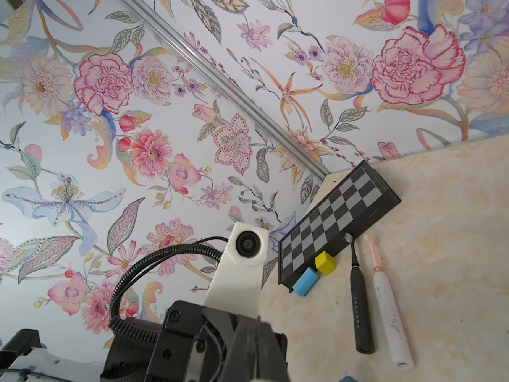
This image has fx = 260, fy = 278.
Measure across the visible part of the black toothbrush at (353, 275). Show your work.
Physical size ≈ 21.0 cm
Edges: (347, 233), (366, 353)
Size in the image = √((366 − 347)² + (353 − 233)²) = 121 px
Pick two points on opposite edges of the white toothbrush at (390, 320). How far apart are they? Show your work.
Physical size ≈ 22.1 cm
Edges: (365, 234), (404, 369)
Size in the image = √((404 − 365)² + (369 − 234)²) = 141 px
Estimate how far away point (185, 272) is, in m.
0.76
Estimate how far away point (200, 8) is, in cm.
62.6
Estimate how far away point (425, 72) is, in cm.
42.2
